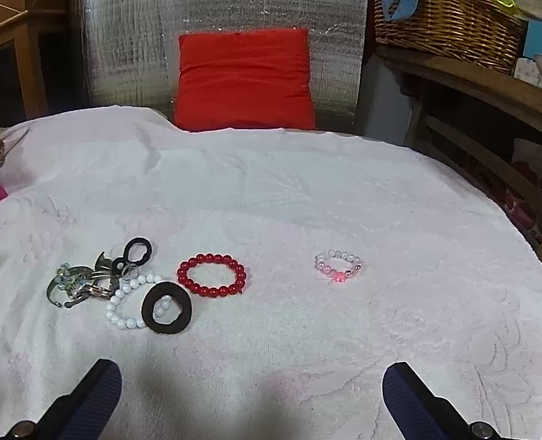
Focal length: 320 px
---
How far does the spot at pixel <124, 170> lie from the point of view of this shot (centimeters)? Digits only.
52.7
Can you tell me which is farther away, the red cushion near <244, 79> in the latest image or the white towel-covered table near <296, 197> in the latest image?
red cushion
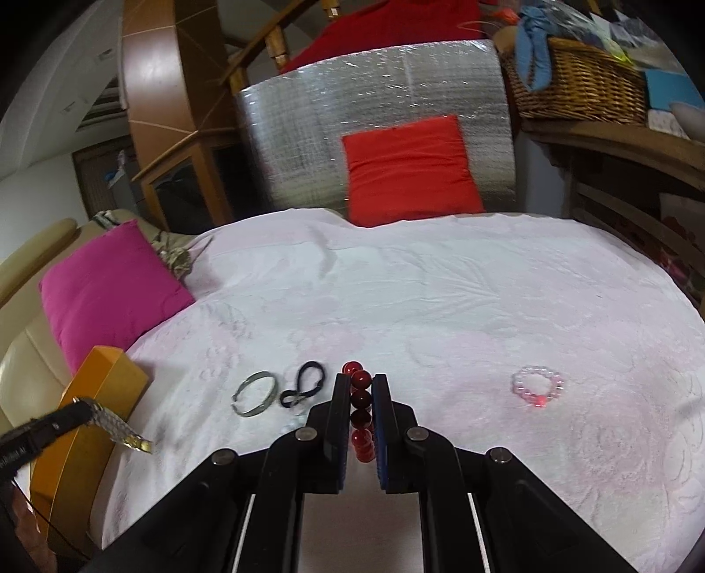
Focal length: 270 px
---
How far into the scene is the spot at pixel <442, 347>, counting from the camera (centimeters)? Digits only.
25.7
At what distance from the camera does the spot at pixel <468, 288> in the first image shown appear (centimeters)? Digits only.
30.7
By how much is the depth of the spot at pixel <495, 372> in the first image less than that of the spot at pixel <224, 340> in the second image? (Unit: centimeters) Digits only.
14.9
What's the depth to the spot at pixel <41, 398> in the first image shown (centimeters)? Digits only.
17.1
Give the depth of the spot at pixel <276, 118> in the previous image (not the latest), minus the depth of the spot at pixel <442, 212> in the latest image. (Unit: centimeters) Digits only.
15.3
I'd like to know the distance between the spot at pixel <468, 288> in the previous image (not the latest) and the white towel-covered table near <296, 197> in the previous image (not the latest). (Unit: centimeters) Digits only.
25.7
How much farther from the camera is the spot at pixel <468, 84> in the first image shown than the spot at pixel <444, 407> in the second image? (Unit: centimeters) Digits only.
33.7
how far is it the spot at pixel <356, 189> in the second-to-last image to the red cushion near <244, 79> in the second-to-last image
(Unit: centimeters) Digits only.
56.4
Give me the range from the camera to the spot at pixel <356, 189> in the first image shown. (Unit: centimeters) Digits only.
47.5
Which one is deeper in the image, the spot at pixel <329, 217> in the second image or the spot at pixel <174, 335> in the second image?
spot at pixel <329, 217> in the second image
